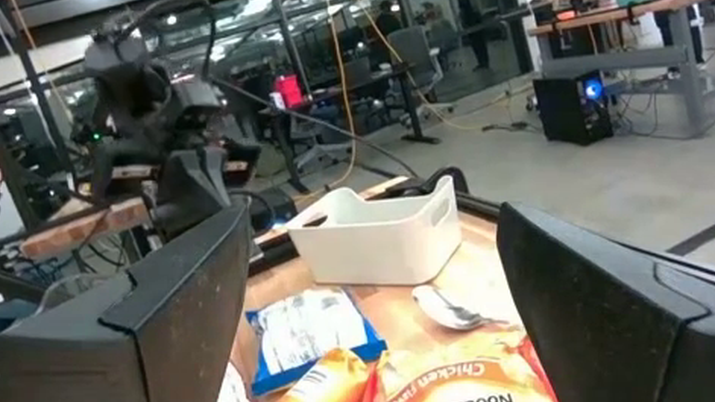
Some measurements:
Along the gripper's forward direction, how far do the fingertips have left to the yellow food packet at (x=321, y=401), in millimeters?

About 170mm

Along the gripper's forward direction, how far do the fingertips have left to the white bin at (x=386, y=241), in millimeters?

About 378mm

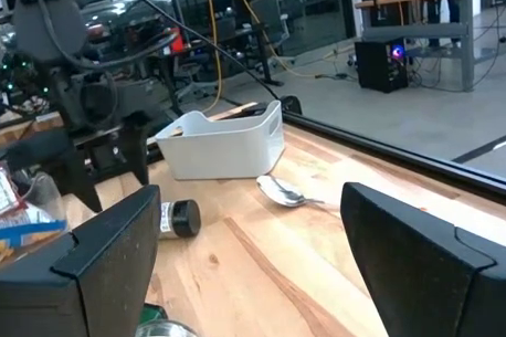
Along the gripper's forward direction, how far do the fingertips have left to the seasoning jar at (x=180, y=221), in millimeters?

About 272mm

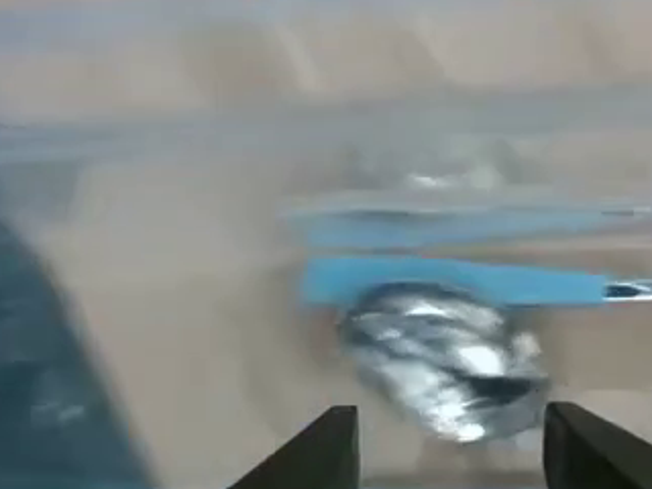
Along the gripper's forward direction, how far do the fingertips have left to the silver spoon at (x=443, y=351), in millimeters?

About 102mm

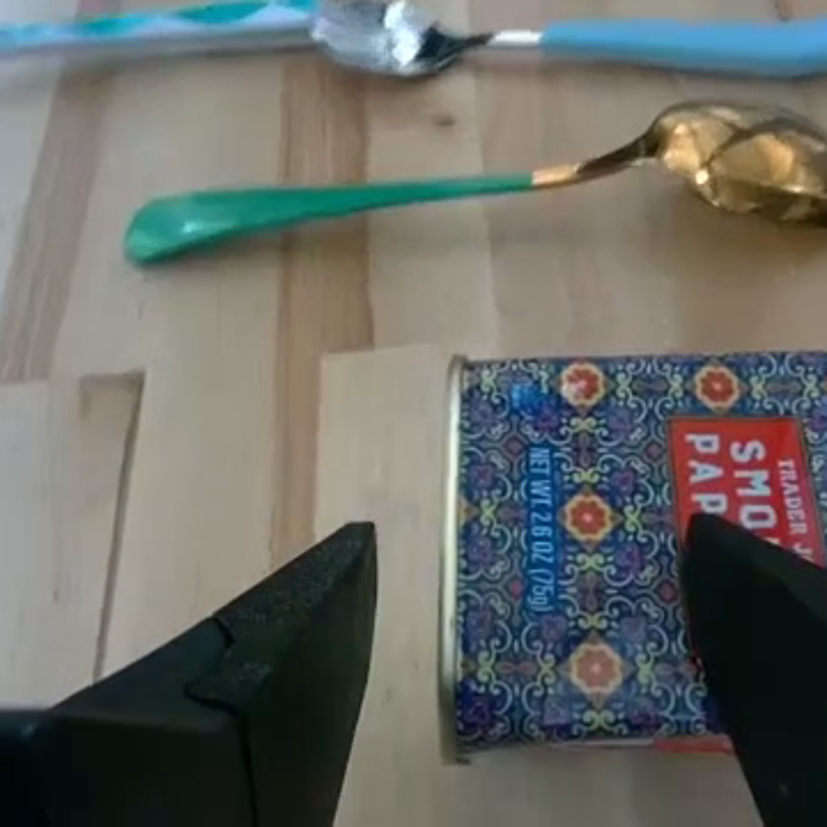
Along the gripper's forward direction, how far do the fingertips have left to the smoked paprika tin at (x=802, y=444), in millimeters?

About 12mm

